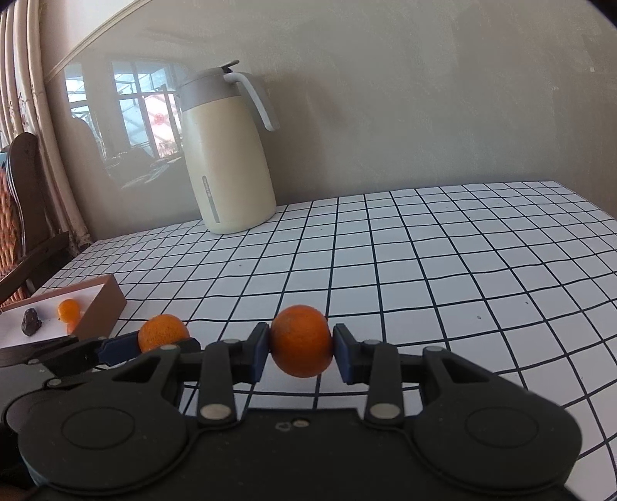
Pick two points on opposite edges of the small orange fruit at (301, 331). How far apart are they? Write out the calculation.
Actual size ≈ 3.5 cm
Edge pixels: (301, 305), (301, 377)
Size in pixels = 377 − 305 = 72 px
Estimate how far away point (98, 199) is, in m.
0.631
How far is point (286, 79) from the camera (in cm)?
44.4
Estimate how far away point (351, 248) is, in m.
0.339
